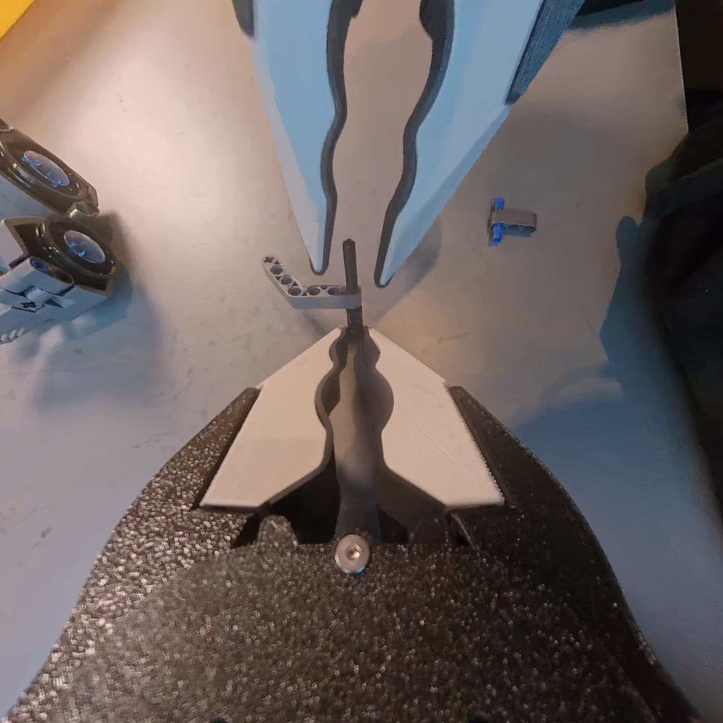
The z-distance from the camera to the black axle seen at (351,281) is 13.7 centimeters.
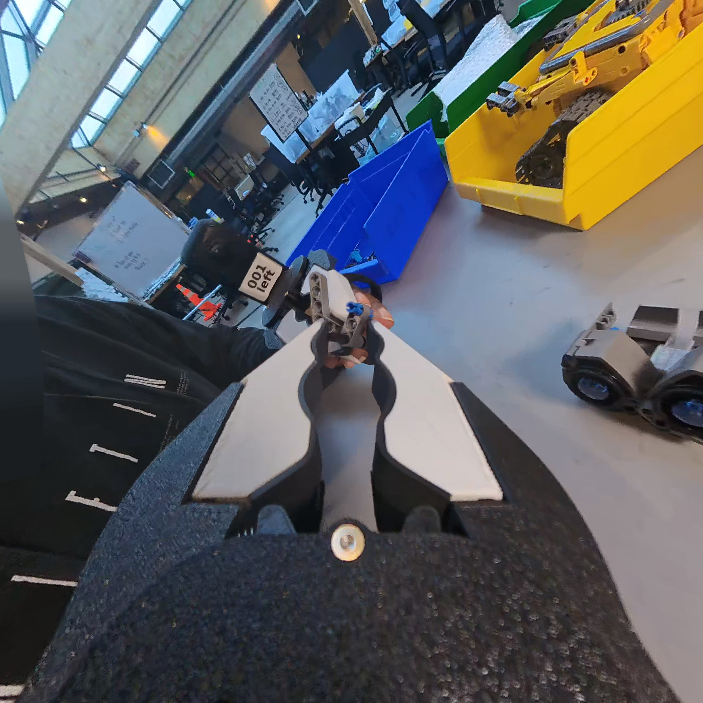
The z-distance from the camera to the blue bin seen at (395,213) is 44.1 centimeters.
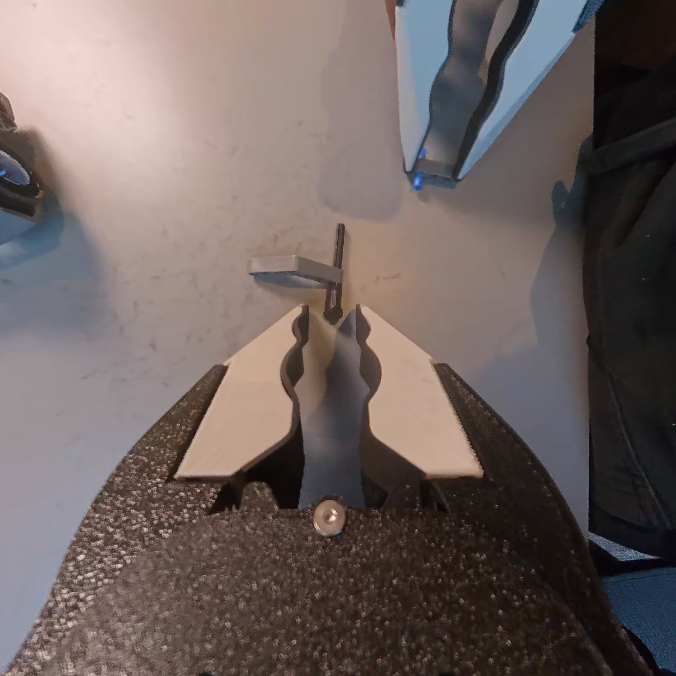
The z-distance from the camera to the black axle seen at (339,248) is 15.7 centimeters.
